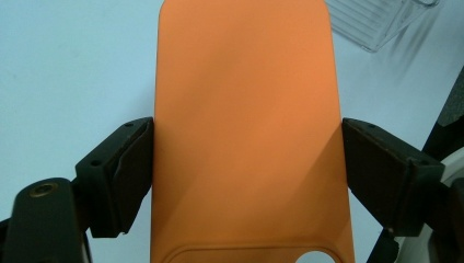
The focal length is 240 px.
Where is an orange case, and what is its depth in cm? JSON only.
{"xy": [250, 189], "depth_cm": 8.3}
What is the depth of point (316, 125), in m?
0.088
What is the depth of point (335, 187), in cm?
8.4
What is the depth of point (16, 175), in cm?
22.2
